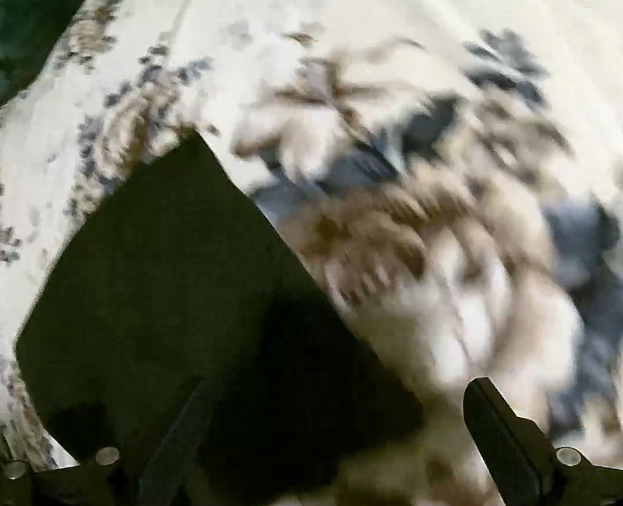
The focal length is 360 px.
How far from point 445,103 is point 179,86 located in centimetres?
23.4

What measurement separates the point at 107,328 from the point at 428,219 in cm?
26.9

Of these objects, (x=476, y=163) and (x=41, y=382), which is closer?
(x=476, y=163)

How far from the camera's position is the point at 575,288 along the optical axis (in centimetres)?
17.3

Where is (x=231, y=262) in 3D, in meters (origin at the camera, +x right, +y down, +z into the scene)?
(-0.055, 0.006, 0.243)

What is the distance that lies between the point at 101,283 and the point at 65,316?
67 mm

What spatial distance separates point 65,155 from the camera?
351 mm

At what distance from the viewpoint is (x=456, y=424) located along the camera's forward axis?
0.184 meters

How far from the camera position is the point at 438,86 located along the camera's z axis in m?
0.214

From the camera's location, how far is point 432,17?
0.723ft

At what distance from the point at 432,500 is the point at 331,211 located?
200 millimetres

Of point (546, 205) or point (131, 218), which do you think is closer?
point (546, 205)

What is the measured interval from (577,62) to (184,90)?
326 millimetres

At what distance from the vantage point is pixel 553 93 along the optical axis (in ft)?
0.614

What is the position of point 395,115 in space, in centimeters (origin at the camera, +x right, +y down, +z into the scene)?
(5.4, -9.2, 22.0)

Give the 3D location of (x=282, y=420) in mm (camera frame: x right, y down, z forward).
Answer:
(-20, 109, 218)

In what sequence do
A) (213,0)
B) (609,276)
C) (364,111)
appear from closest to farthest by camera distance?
(609,276)
(364,111)
(213,0)

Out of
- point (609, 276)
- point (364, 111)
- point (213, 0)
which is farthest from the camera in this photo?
point (213, 0)

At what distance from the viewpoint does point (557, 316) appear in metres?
0.175

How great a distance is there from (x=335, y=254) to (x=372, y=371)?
0.075 meters

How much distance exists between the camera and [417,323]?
0.654ft

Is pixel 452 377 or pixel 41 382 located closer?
pixel 452 377

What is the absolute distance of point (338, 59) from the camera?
240mm
